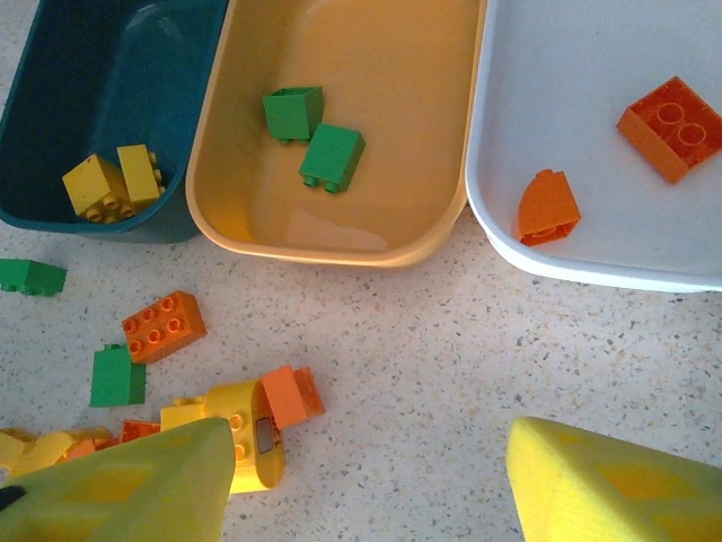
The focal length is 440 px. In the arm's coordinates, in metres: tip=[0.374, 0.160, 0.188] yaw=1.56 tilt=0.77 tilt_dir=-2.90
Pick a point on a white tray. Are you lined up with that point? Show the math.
White tray: at (587, 79)
Where the gripper would land if it went straight down: (438, 416)
Error right in the picture ≈ 0.104 m
Error up in the picture ≈ 0.200 m
Picture right, in the arm's axes = (cos(yaw), sin(yaw)) = (cos(1.56), sin(1.56)) = (0.011, 1.000)
Picture up, in the arm's axes = (-sin(yaw), cos(yaw)) = (-1.000, 0.011)
Move = error right * picture right + error up * picture up = 0.104 * (0.011, 1.000) + 0.200 * (-1.000, 0.011) = (-0.199, 0.106) m
Target = tip + move = (0.374, 0.160) + (-0.199, 0.106) = (0.175, 0.266) m
Distance to move = sqrt((-0.199)^2 + 0.106^2) = 0.225 m
Lined up (within 0.02 m)? 0.225 >= 0.02, so no
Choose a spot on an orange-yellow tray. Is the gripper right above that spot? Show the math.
Orange-yellow tray: at (372, 58)
Where the gripper would land if it went straight down: (438, 416)
Error right in the picture ≈ -0.033 m
Error up in the picture ≈ 0.247 m
Picture right, in the arm's axes = (cos(yaw), sin(yaw)) = (cos(1.56), sin(1.56)) = (0.011, 1.000)
Picture up, in the arm's axes = (-sin(yaw), cos(yaw)) = (-1.000, 0.011)
Move = error right * picture right + error up * picture up = -0.033 * (0.011, 1.000) + 0.247 * (-1.000, 0.011) = (-0.247, -0.030) m
Target = tip + move = (0.374, 0.160) + (-0.247, -0.030) = (0.127, 0.130) m
Distance to move = sqrt((-0.247)^2 + (-0.030)^2) = 0.249 m
Lined up (within 0.02 m)? 0.249 >= 0.02, so no
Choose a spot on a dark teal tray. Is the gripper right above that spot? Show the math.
Dark teal tray: at (102, 68)
Where the gripper would land if it went straight down: (438, 416)
Error right in the picture ≈ -0.267 m
Error up in the picture ≈ 0.281 m
Picture right, in the arm's axes = (cos(yaw), sin(yaw)) = (cos(1.56), sin(1.56)) = (0.011, 1.000)
Picture up, in the arm's axes = (-sin(yaw), cos(yaw)) = (-1.000, 0.011)
Move = error right * picture right + error up * picture up = -0.267 * (0.011, 1.000) + 0.281 * (-1.000, 0.011) = (-0.284, -0.264) m
Target = tip + move = (0.374, 0.160) + (-0.284, -0.264) = (0.090, -0.104) m
Distance to move = sqrt((-0.284)^2 + (-0.264)^2) = 0.388 m
Lined up (within 0.02 m)? 0.388 >= 0.02, so no
